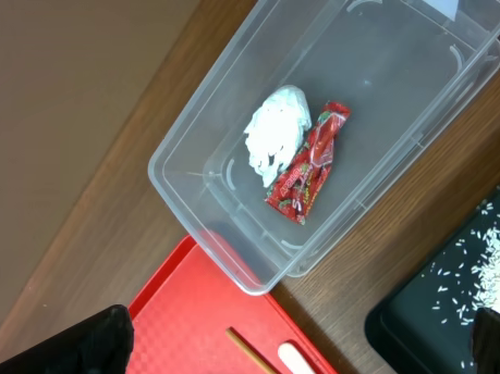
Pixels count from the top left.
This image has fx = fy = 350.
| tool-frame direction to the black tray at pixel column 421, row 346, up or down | down |
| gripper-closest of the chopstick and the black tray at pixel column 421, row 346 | the black tray |
